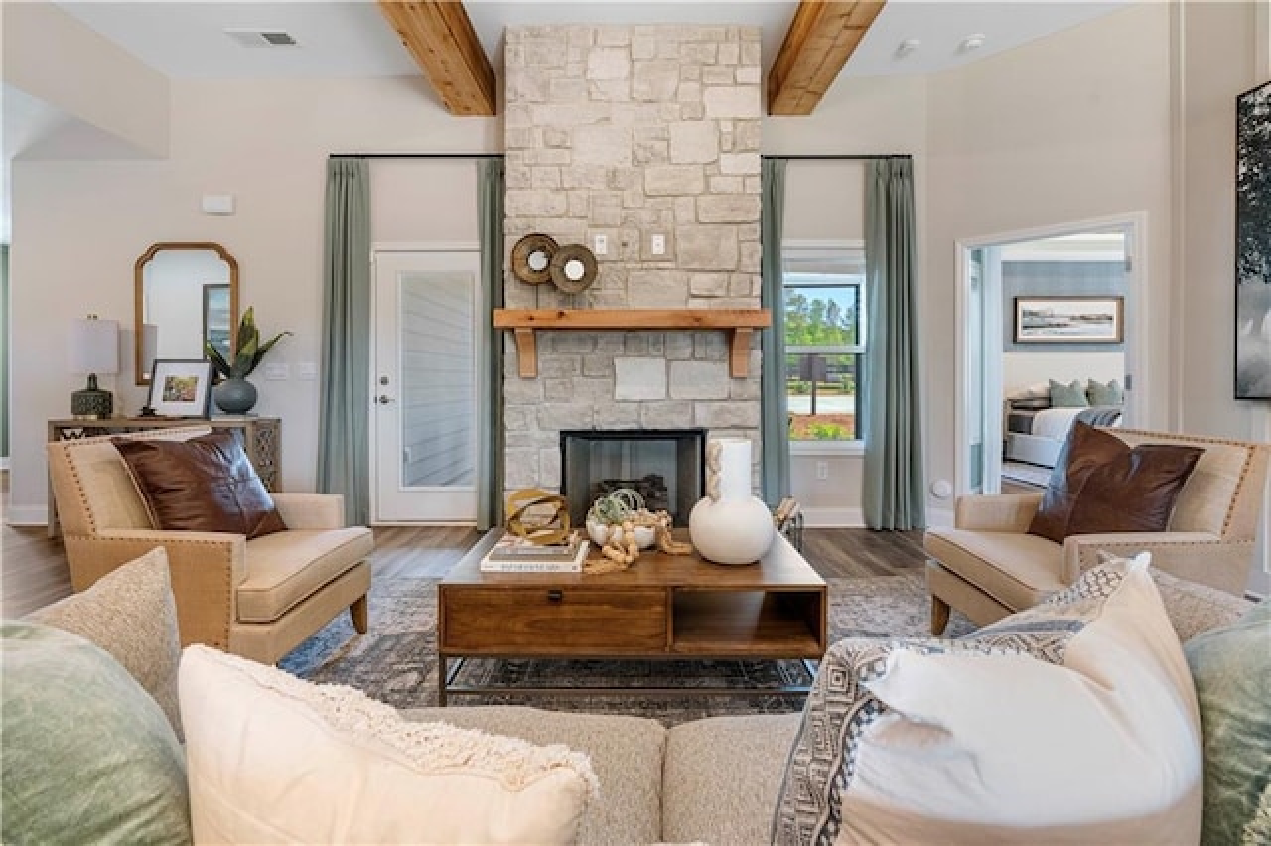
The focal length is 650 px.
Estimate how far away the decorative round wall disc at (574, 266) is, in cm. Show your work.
Edges: (573, 244), (573, 294)
True span ≈ 29.9 cm
Apparent span = 294 - 244 = 50 px
Distance from the camera = focal length * true span / apparent span = 650 * 29.9 / 50 = 388.7 cm
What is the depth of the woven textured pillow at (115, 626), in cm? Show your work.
Edges: (164, 549), (165, 715)
True span ≈ 19.3 cm
Apparent span = sqrt((165 - 164)^2 + (715 - 549)^2) = 166 px
Distance from the camera = focal length * true span / apparent span = 650 * 19.3 / 166 = 75.6 cm
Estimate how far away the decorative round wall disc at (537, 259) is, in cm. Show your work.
Edges: (534, 232), (534, 286)
True span ≈ 32.1 cm
Apparent span = 286 - 232 = 54 px
Distance from the camera = focal length * true span / apparent span = 650 * 32.1 / 54 = 386.4 cm
